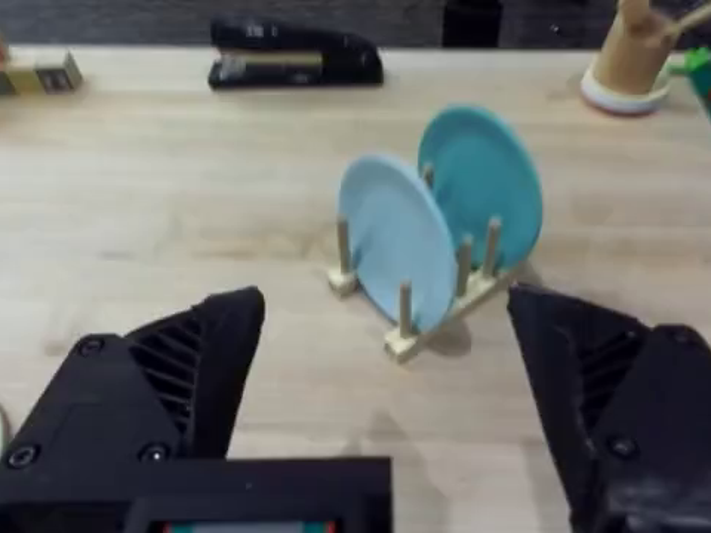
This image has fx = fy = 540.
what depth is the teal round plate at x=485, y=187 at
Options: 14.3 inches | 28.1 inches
14.3 inches
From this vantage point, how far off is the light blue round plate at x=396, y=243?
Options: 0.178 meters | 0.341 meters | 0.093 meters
0.341 meters
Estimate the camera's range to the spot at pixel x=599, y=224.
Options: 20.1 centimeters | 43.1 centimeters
43.1 centimeters
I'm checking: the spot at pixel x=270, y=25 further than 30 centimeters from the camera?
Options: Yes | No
Yes
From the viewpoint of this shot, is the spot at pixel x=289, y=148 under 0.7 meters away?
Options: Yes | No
Yes
